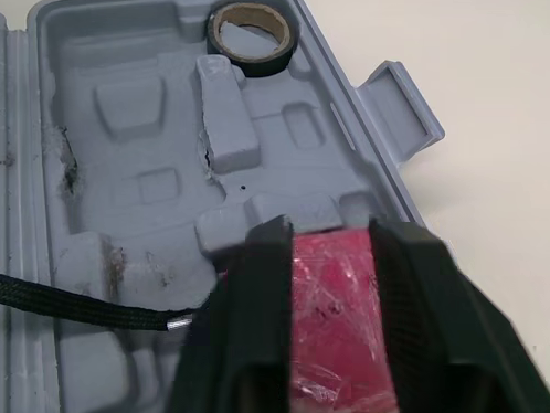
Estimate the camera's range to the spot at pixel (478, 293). Somewhere near 6.7 cm.
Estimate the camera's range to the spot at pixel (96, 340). Somewhere near 12.2 cm.
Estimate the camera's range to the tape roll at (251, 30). Somewhere near 20.8 cm.
